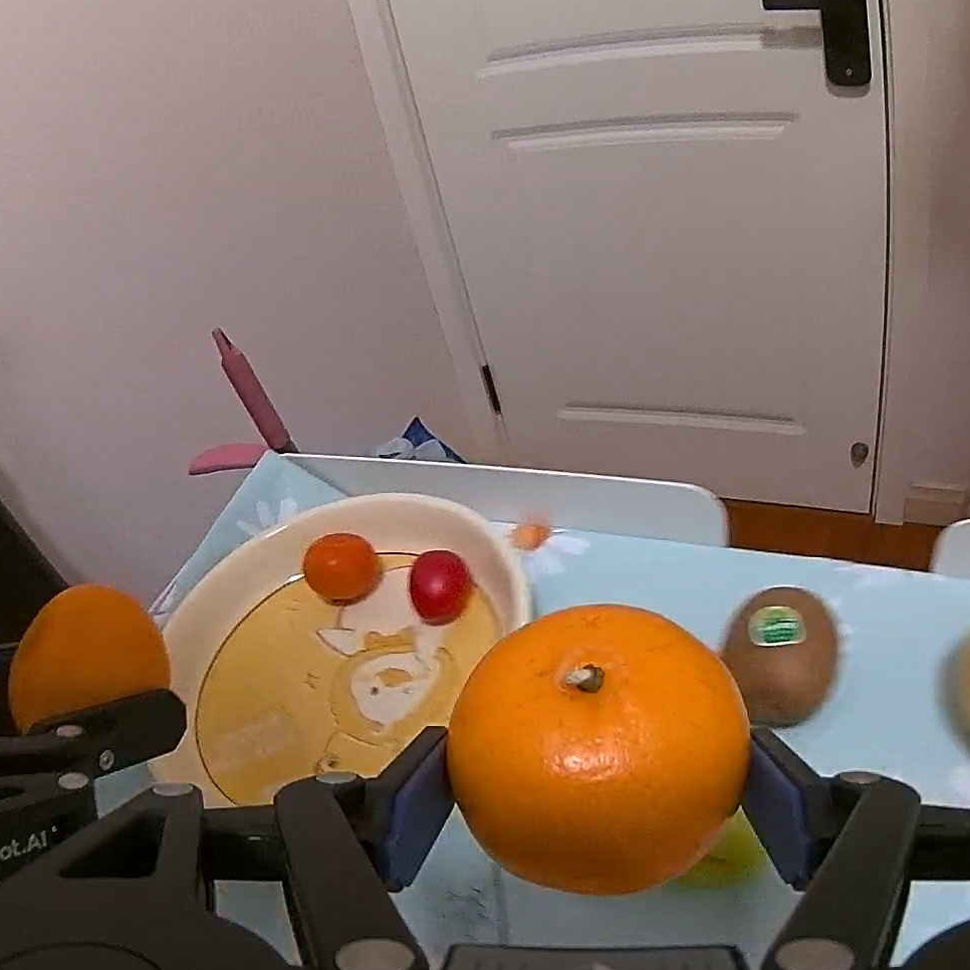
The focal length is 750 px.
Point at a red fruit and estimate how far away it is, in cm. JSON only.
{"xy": [439, 578], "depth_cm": 35.5}
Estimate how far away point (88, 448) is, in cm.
73.2
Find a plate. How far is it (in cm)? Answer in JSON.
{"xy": [288, 683], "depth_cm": 35.1}
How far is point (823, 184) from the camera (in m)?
0.996
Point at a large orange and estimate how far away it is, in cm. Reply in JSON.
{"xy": [594, 733], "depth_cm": 11.4}
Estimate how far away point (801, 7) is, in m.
0.784
